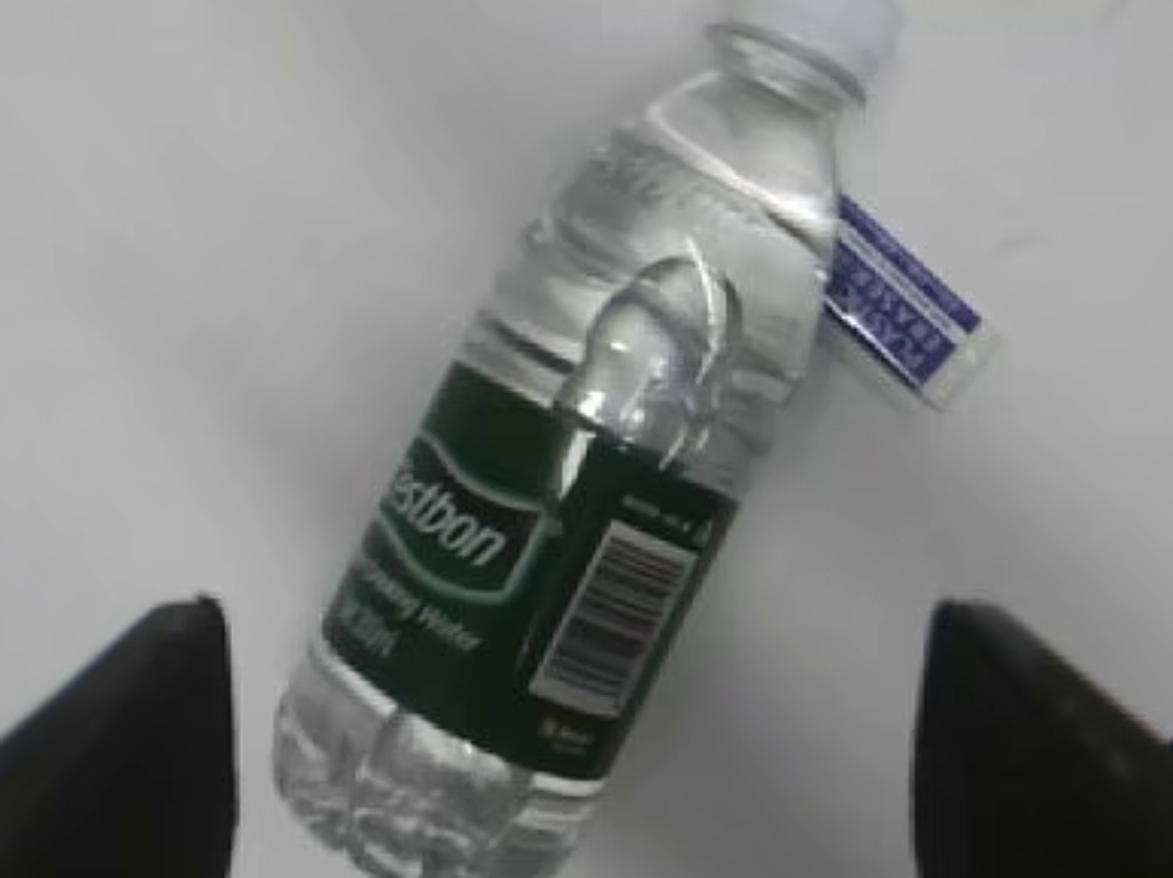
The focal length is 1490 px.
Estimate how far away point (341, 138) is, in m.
0.299
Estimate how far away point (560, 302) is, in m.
0.254
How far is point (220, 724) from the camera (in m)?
0.116
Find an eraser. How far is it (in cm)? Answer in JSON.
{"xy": [885, 302], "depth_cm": 29.5}
